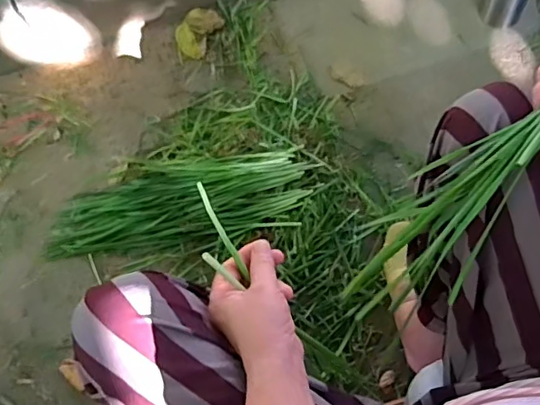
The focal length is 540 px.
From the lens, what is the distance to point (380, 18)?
1.078 meters

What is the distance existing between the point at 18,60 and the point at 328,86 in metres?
0.583

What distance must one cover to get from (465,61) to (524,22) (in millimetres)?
150

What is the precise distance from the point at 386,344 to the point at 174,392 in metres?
0.527

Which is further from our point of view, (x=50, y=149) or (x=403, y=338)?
(x=50, y=149)

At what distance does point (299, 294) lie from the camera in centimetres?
90.8

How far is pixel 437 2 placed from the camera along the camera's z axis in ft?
3.557

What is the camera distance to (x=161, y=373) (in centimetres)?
44.3

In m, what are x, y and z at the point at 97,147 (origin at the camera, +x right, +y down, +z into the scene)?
(-0.310, -0.094, 1.069)

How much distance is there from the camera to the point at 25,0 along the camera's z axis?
1021 mm

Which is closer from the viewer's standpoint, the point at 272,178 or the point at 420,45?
the point at 272,178

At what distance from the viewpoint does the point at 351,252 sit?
92.3 cm

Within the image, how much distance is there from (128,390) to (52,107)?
797mm

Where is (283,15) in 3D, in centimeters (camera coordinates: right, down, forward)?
(3.3, -36.2, 111.6)

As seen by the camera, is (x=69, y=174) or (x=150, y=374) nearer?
(x=150, y=374)

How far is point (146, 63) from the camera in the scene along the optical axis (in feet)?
3.661

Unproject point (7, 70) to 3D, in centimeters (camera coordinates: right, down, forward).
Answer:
(-49.1, -24.3, 115.3)

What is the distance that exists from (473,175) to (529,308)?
130mm

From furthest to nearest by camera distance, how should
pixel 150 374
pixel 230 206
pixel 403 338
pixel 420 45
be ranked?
pixel 420 45
pixel 230 206
pixel 403 338
pixel 150 374

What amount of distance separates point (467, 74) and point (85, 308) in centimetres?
81.4

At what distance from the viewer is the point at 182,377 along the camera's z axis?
444 mm

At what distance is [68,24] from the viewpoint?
1.073 metres

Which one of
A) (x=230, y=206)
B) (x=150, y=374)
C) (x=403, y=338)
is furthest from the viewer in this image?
(x=230, y=206)
